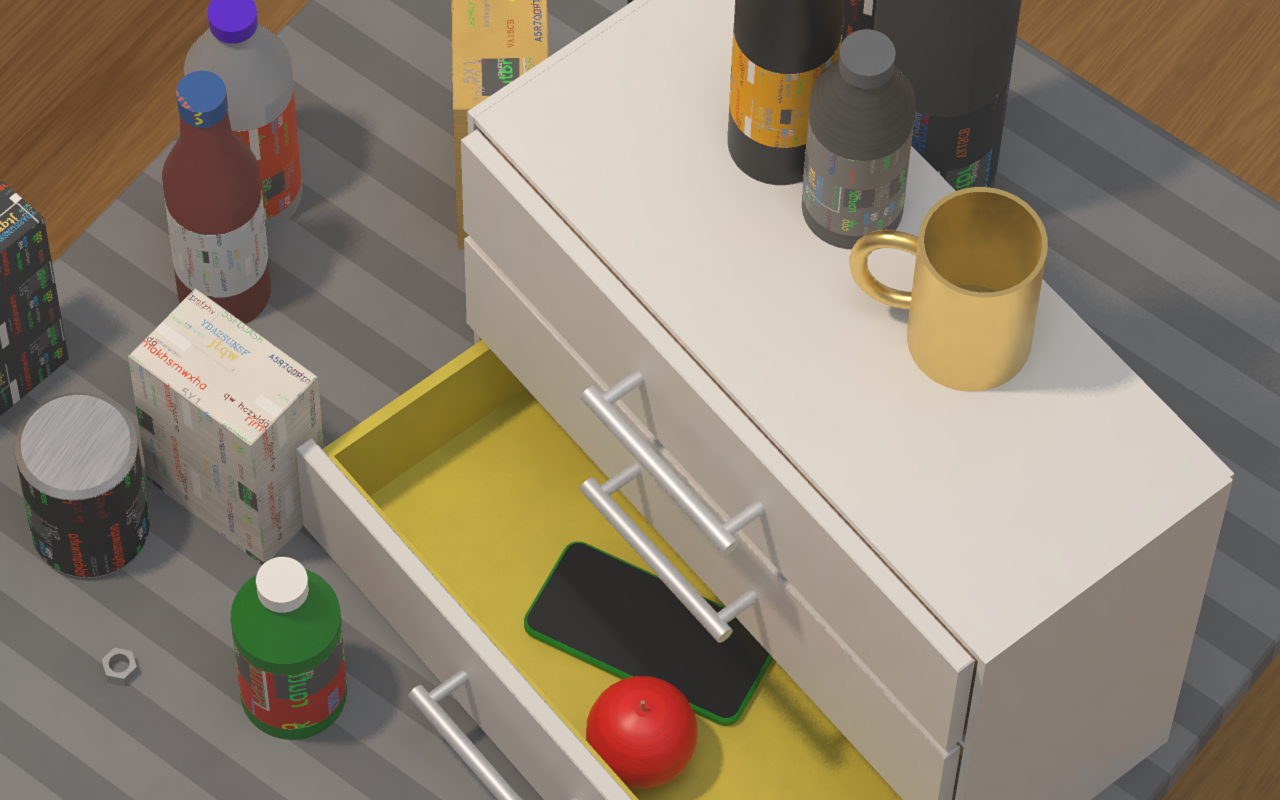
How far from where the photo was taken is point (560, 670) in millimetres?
2998

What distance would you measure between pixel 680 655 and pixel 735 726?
56 mm

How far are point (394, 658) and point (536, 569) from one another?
0.343 feet

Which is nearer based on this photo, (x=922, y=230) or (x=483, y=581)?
(x=922, y=230)

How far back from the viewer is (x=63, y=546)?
299.7 cm

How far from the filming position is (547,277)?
282.6 centimetres

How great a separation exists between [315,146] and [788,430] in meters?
0.591

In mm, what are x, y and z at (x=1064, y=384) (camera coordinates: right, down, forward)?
(236, -9, 2729)

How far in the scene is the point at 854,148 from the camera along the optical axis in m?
2.679

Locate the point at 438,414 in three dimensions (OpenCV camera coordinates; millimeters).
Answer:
(-125, 9, 3037)

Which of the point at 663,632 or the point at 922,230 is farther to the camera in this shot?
the point at 663,632

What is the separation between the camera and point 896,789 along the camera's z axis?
283.9 centimetres

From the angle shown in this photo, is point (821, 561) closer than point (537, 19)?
Yes

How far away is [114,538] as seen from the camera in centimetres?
299.7

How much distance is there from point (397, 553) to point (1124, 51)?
1.284m

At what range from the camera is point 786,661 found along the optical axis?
2869 mm

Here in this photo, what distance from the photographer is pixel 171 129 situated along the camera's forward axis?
13.042 ft
